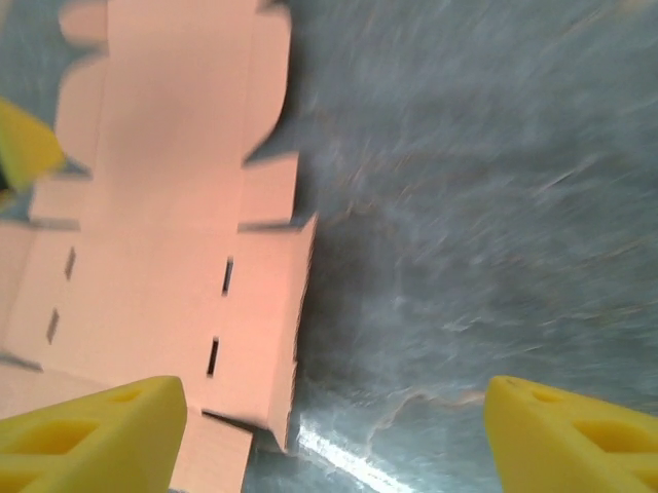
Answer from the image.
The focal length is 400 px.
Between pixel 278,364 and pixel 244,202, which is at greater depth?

pixel 244,202

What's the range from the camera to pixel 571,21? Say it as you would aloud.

one hundred seventy-eight millimetres

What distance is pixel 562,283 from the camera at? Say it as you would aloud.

one hundred sixty-one millimetres

